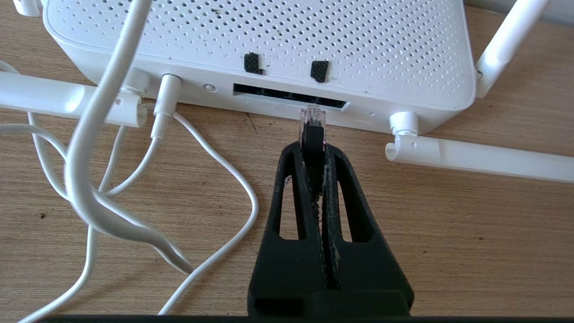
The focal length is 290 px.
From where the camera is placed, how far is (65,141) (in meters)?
0.134

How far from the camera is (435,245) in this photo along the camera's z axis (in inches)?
5.98

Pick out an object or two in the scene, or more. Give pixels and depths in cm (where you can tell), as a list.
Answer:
- ethernet cable [312, 130]
- router [269, 41]: 12.9 cm

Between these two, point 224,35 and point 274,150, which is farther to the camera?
point 274,150

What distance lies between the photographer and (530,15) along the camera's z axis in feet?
0.440

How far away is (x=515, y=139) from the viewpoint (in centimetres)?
18.2

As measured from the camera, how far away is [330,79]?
130 mm

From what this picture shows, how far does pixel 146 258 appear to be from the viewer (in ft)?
0.416

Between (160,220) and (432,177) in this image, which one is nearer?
(160,220)

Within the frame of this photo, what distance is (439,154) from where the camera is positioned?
0.139m

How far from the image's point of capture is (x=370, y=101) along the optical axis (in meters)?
0.135

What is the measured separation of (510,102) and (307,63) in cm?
15.3

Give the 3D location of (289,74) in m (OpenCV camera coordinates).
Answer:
(0.002, -0.041, 0.127)

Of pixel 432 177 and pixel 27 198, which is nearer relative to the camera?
pixel 27 198

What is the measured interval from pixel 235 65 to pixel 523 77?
20.3 cm

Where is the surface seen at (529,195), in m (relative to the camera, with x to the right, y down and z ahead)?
(0.145, 0.016, 0.172)

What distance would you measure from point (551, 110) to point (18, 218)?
0.308 metres

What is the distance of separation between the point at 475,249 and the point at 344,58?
0.121 m
